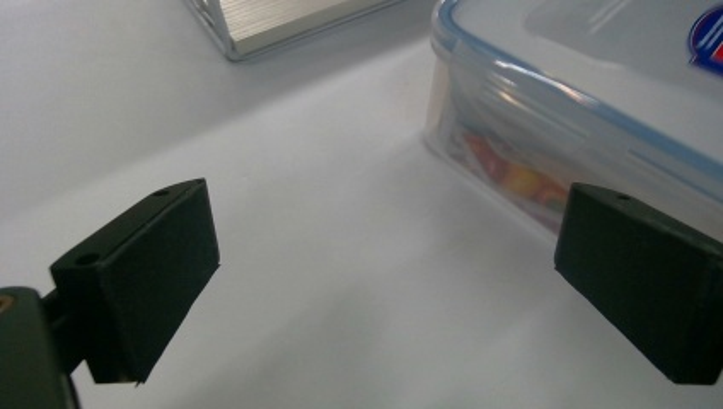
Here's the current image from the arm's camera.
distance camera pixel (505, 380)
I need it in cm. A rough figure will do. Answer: 13 cm
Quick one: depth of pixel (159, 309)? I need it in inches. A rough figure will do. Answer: 3 in
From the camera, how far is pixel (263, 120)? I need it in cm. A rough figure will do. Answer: 20 cm
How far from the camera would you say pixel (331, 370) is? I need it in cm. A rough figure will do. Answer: 13 cm
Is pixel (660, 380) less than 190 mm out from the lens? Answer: yep
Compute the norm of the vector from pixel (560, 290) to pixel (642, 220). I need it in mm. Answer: 84 mm
